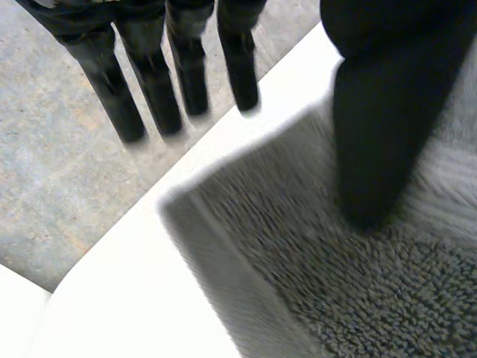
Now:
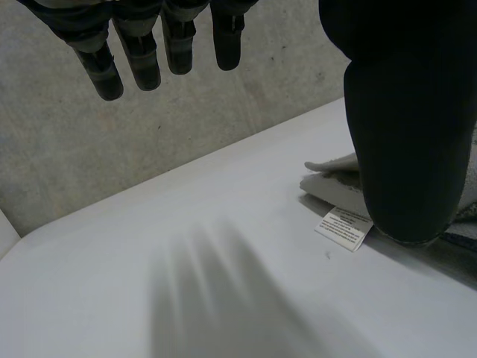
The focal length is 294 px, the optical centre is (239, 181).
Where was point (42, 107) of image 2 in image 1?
[3, 126]
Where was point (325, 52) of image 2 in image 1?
out of view
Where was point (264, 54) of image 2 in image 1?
out of view
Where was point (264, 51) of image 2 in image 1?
out of view
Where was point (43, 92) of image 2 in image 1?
out of view
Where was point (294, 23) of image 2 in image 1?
out of view
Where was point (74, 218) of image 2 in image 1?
[103, 248]
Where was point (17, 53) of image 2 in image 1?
out of view
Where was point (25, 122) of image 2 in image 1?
out of view
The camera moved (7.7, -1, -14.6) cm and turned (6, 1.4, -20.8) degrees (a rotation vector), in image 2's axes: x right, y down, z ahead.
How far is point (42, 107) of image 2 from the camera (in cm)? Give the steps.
Match in image 1: (3, 126)
Lens distortion: small
With the camera's turn undone = (3, 126) rotated by (-6, -1.4, 20.8) degrees = (27, 76)
Shift in y = 76 - 107 = -31 px
Pixels from centre = 76 - 181 = -105 px
Depth = (focal length * move down - pixels from centre * move ahead) / shift = (294 * (-1) - (-105) * (-14.6)) / (-31) = (-294 - 1533) / (-31) = -1827 / (-31) = 58.9 cm
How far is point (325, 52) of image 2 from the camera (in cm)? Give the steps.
Match in image 1: out of view, so can't triangulate
Depth: about 72.4 cm
